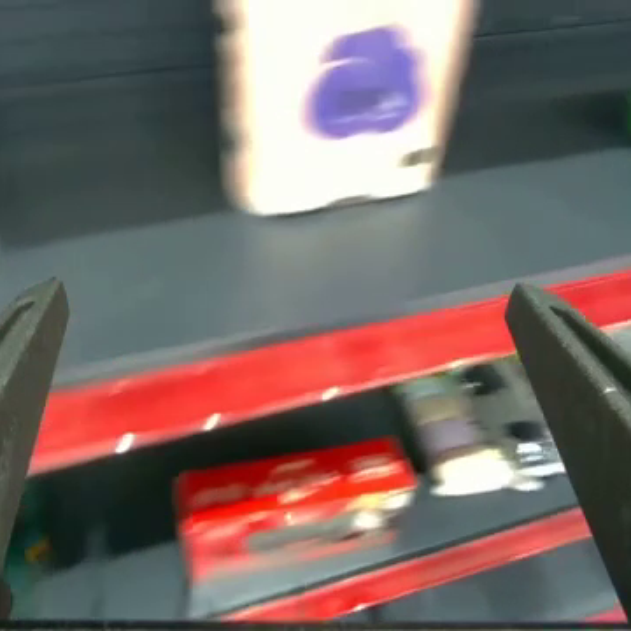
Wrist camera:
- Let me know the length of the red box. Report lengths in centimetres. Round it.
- About 25 cm.
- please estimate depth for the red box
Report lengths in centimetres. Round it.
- About 59 cm.
